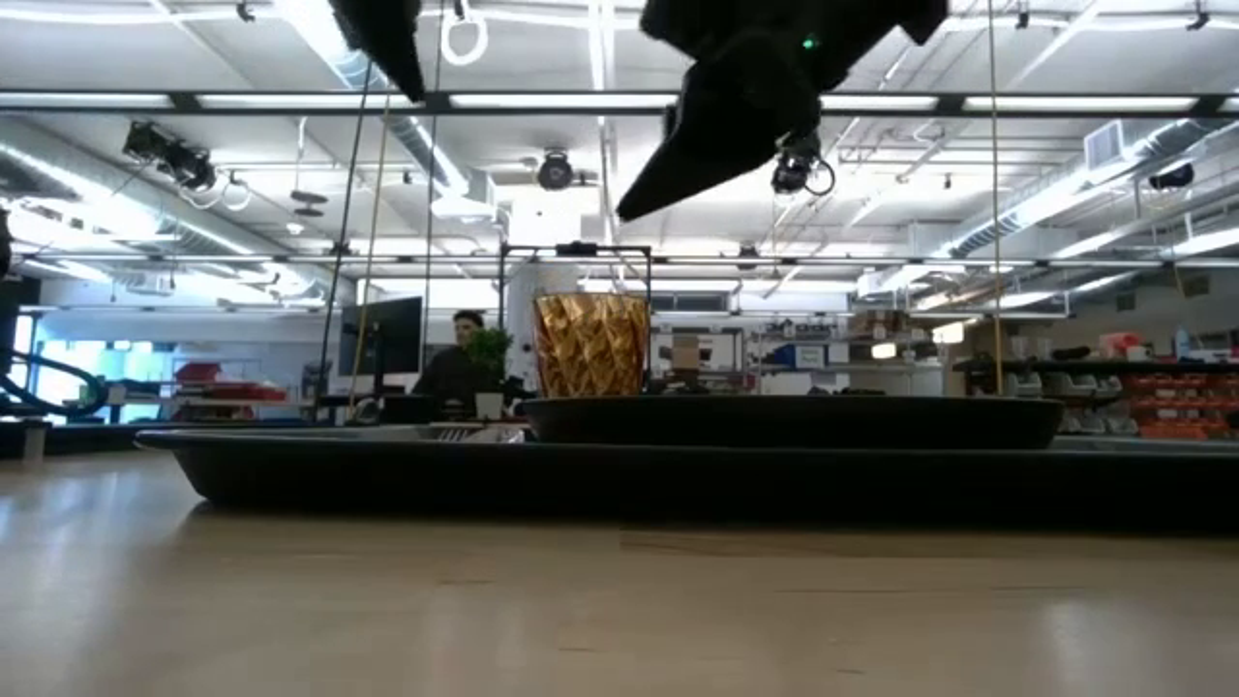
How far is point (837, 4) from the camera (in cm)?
34.2
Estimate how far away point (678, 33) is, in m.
0.371
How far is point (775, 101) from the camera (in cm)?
28.4
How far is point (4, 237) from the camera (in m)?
0.400
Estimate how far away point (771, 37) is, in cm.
27.9
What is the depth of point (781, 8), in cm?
34.6
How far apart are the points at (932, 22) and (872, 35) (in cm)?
3.8
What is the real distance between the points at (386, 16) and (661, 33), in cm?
17.5
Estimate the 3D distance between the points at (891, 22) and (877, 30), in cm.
1.1
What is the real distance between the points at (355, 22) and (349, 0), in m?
0.012
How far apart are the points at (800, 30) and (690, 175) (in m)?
0.097
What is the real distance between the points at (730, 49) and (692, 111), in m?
0.061
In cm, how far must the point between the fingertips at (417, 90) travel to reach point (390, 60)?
2.3
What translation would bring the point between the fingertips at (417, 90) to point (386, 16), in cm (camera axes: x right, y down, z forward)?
-1.3, -3.8, -2.1
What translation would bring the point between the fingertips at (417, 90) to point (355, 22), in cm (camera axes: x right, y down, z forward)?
-2.9, -3.0, -2.8
